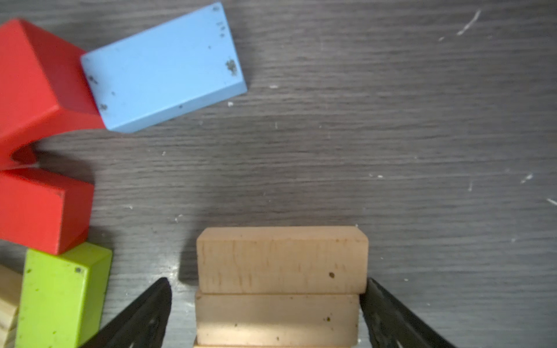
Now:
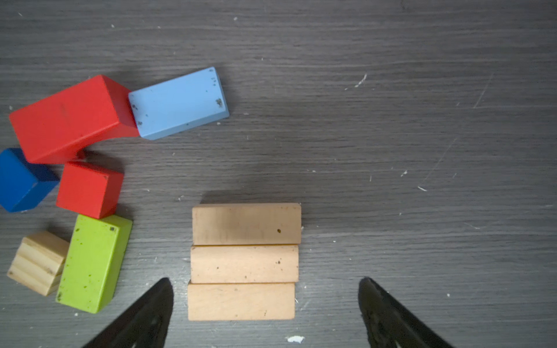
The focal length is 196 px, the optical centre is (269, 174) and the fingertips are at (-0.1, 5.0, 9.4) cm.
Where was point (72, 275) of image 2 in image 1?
[30, 332]
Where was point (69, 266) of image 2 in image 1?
[25, 320]
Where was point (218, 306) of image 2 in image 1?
out of view
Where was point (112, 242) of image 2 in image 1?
[80, 289]
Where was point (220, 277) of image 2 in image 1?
[240, 338]
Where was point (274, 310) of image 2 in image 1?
out of view
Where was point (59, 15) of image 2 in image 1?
out of view
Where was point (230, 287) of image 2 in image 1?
out of view
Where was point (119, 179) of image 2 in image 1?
[87, 193]
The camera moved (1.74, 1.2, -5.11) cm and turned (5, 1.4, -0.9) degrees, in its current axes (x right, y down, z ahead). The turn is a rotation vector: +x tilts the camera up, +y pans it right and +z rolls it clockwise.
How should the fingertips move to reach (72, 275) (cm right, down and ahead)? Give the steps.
Same point in image 1: (30, 332)
Lens distortion: small
With the camera's turn undone = (30, 332) rotated by (-5, -1.4, 0.9) degrees = (-6, 364)
Parallax in y = 364 - 275 = 89 px
Pixels from centre = 364 - 174 = 190 px
Depth = (focal length · move down - pixels from centre · move ahead) / parallax = (196 · 1.2 - 190 · (-5.11)) / 89 = (235.2 - (-970.9)) / 89 = 1206.1 / 89 = 13.6 cm
Right of the camera ≈ -13.8 cm
Down from the camera ≈ 6.7 cm
From the fingertips = (right, down, depth) - fingertips = (-13.8, 6.7, 13.6) - (-0.1, 5.0, 9.4) = (-13.7, 1.7, 4.2) cm
Would closing now pinch that exact spot? no
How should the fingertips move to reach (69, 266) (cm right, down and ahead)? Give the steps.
Same point in image 1: (25, 320)
Lens distortion: small
With the camera's turn undone = (25, 320) rotated by (-5, -1.4, 0.9) degrees = (-9, 350)
Parallax in y = 350 - 266 = 84 px
Pixels from centre = 350 - 174 = 176 px
Depth = (focal length · move down - pixels from centre · move ahead) / parallax = (196 · 1.2 - 176 · (-5.11)) / 84 = (235.2 - (-899.36)) / 84 = 1134.56 / 84 = 13.5 cm
Right of the camera ≈ -13.9 cm
Down from the camera ≈ 6.0 cm
From the fingertips = (right, down, depth) - fingertips = (-13.9, 6.0, 13.5) - (-0.1, 5.0, 9.4) = (-13.8, 1.0, 4.1) cm
Would closing now pinch that exact spot? no
